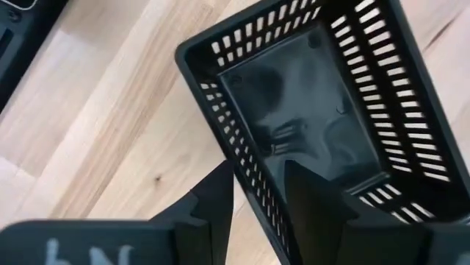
Is the black basket at pixel 305,74 sitting left or right of the fingertips?
=> right
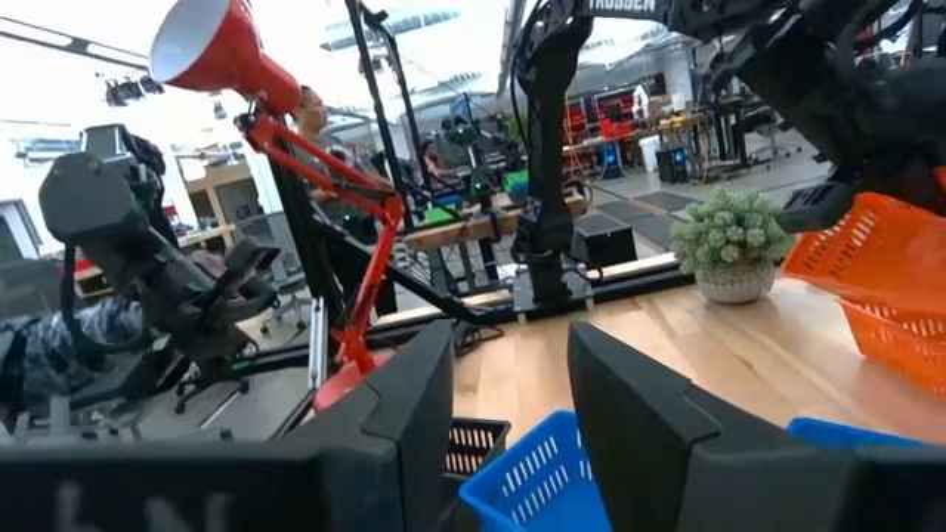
Is the orange basket at pixel 872,259 sitting left or right of the fingertips?
=> right
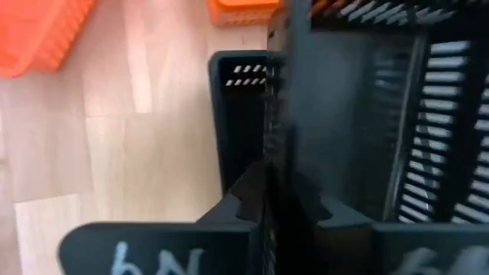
Is the orange basket at pixel 31,52 sitting left or right of the fingertips?
=> left
